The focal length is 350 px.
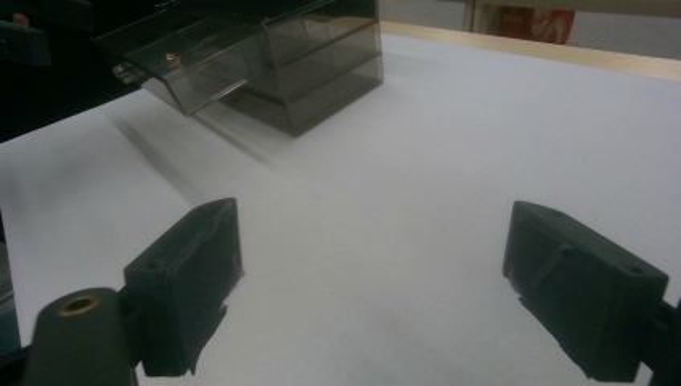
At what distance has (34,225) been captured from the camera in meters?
0.285

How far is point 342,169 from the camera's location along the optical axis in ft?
0.929

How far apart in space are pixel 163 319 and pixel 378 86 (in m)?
0.350

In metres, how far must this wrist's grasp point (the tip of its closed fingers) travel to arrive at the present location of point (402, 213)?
0.132

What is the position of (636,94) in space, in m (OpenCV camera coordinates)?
(0.260, -0.086, 0.304)

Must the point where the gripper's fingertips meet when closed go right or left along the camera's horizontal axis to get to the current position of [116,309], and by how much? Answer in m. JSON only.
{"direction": "left", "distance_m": 0.048}

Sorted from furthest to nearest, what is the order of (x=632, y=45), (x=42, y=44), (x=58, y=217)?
(x=632, y=45) → (x=58, y=217) → (x=42, y=44)

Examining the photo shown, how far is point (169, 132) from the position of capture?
369mm

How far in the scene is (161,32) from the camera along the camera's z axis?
39.4cm

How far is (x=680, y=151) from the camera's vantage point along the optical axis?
245 millimetres

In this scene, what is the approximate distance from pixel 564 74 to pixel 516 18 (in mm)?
1634

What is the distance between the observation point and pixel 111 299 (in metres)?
0.062

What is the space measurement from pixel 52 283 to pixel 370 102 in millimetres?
299

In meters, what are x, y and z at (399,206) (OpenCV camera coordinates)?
(0.041, 0.010, 0.244)

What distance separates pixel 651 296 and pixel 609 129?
269 millimetres

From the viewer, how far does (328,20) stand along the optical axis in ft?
1.000

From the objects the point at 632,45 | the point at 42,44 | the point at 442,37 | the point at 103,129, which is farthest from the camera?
the point at 632,45

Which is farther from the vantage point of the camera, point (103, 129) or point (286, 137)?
point (103, 129)

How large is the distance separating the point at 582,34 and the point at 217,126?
211.2 centimetres

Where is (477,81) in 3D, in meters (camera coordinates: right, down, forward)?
(0.142, -0.115, 0.358)

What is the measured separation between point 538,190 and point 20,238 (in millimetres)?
393

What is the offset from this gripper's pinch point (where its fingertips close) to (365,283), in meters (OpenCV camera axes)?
(0.006, 0.046, 0.090)

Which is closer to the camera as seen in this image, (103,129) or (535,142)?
(535,142)

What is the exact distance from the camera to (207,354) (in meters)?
0.184

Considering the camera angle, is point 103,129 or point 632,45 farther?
point 632,45

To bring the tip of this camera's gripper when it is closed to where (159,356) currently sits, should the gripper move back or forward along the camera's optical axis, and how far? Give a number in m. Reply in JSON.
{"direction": "back", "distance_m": 0.046}

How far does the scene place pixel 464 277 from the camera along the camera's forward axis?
0.196 meters
